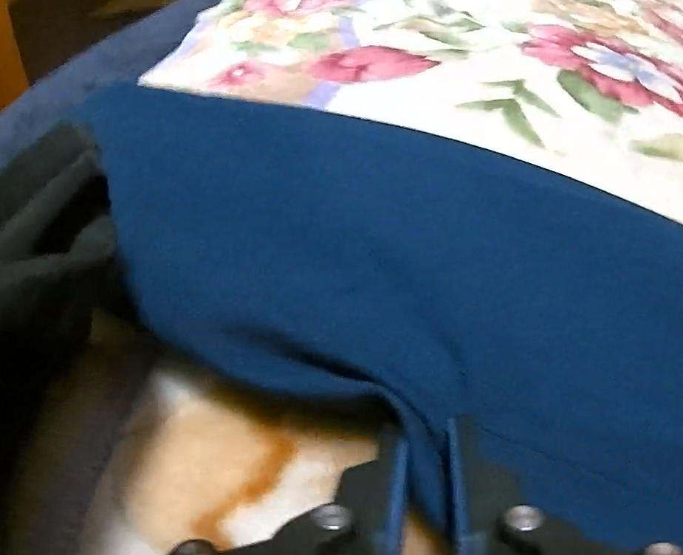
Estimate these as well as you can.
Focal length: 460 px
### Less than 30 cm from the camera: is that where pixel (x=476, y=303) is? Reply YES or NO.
YES

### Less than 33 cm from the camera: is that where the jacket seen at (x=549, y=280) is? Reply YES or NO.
YES

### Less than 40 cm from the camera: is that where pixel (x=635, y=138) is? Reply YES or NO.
YES

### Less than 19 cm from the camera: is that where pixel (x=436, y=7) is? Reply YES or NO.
NO

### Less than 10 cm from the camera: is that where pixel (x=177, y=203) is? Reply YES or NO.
NO

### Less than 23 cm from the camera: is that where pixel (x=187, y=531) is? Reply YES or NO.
YES

